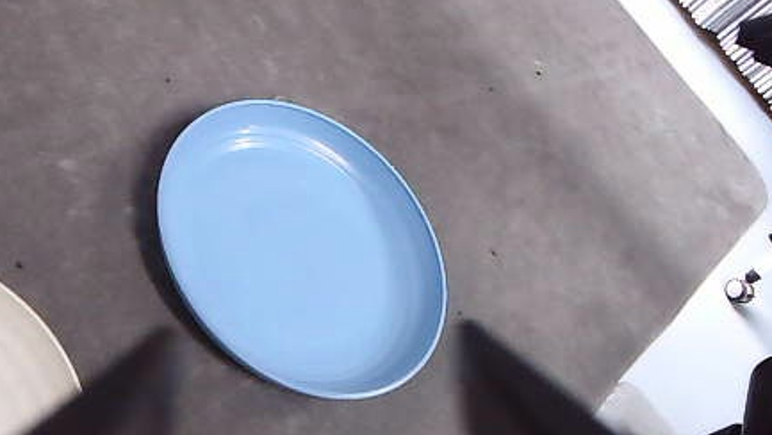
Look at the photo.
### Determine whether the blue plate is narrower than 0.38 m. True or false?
true

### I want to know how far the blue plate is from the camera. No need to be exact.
0.50 m

